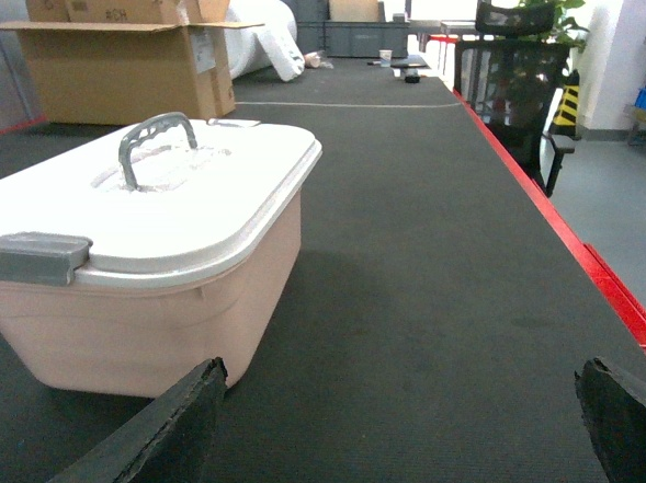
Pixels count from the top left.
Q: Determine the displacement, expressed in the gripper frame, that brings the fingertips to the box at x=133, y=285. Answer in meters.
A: It's 0.146 meters to the left, 0.067 meters down and 0.144 meters forward.
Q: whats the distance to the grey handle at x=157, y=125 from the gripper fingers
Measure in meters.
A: I estimate 0.375 meters.
